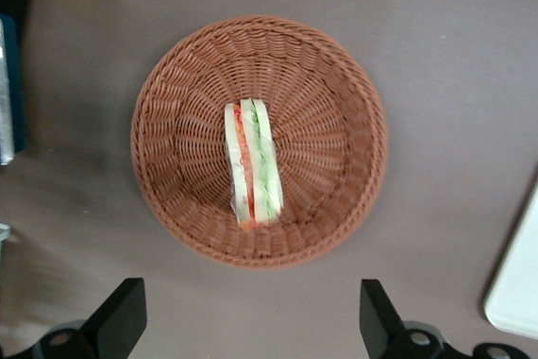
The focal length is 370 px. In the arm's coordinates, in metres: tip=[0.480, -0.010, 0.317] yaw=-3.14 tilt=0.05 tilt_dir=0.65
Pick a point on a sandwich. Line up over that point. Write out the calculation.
Sandwich: at (252, 154)
Going straight down, the gripper lands at: (279, 172)
Offset right in the image ≈ -0.030 m
Offset up in the image ≈ 0.018 m
Image right, in the arm's axes = (cos(yaw), sin(yaw)) = (cos(-3.14), sin(-3.14)) = (-1.000, -0.002)
Image up, in the arm's axes = (-sin(yaw), cos(yaw)) = (0.002, -1.000)
Move = offset right × image right + offset up × image up = -0.030 × (-1.000, -0.002) + 0.018 × (0.002, -1.000) = (0.030, -0.018) m
Goal = tip + move = (0.480, -0.010) + (0.030, -0.018) = (0.510, -0.028) m
Distance to move = √(0.030² + (-0.018)²) = 0.035 m
Lined up before moving (within 0.02 m)? 0.035 ≥ 0.02, so no
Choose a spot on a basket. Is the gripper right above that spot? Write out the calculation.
Basket: at (325, 110)
Going straight down, the gripper lands at: (279, 172)
Offset right in the image ≈ 0.053 m
Offset up in the image ≈ 0.062 m
Image right, in the arm's axes = (cos(yaw), sin(yaw)) = (cos(-3.14), sin(-3.14)) = (-1.000, -0.002)
Image up, in the arm's axes = (-sin(yaw), cos(yaw)) = (0.002, -1.000)
Move = offset right × image right + offset up × image up = 0.053 × (-1.000, -0.002) + 0.062 × (0.002, -1.000) = (-0.053, -0.062) m
Goal = tip + move = (0.480, -0.010) + (-0.053, -0.062) = (0.427, -0.072) m
Distance to move = √((-0.053)² + (-0.062)²) = 0.082 m
Lined up (within 0.02 m)? 0.082 ≥ 0.02, so no
